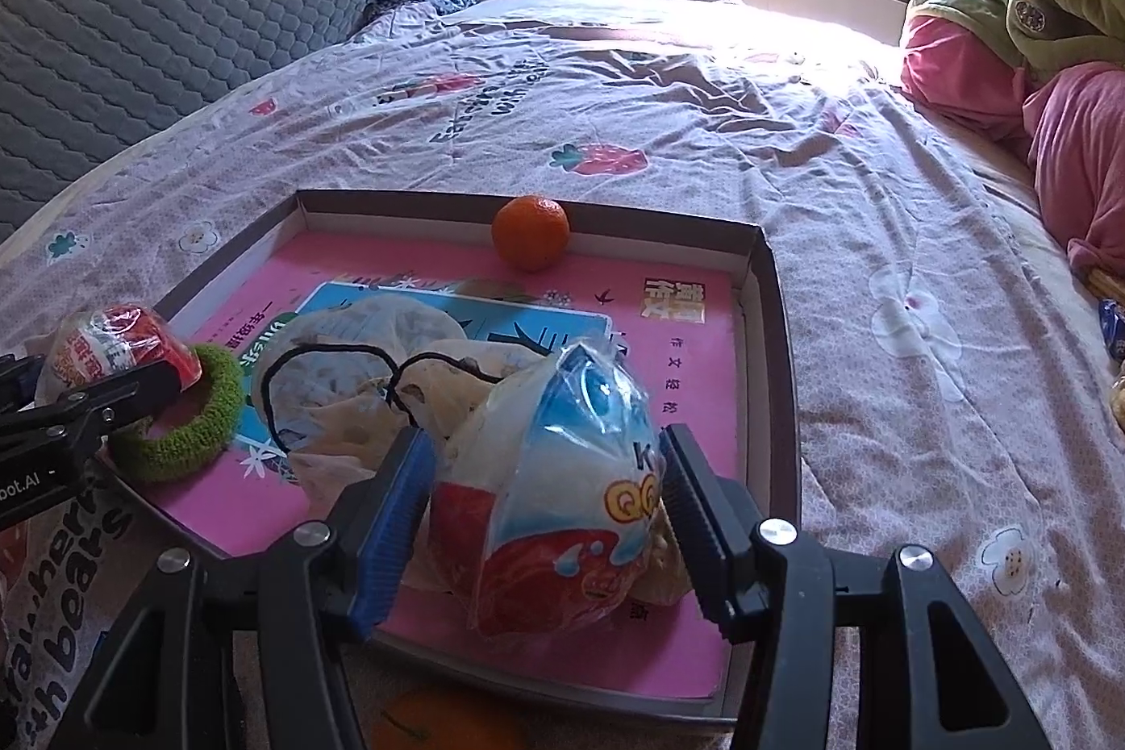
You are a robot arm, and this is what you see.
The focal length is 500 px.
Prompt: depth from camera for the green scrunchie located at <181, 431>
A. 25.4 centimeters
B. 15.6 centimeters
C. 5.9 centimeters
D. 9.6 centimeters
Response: B

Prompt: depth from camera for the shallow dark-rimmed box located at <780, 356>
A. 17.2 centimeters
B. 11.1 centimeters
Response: A

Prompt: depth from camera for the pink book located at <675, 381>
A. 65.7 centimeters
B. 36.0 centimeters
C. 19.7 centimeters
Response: C

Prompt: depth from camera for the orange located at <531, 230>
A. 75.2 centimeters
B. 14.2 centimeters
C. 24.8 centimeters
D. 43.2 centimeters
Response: C

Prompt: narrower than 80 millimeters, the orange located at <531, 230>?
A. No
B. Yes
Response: B

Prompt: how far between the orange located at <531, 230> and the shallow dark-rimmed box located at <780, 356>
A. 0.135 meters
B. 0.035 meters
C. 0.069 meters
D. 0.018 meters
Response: A

